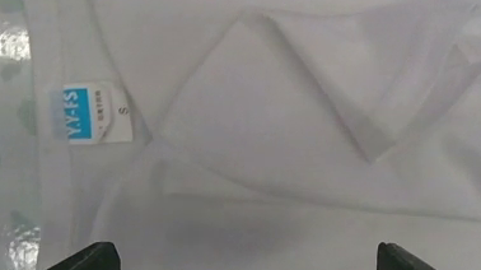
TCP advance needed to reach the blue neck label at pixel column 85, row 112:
2.9 in.
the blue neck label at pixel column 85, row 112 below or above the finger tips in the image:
Above.
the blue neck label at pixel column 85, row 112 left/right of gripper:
Left.
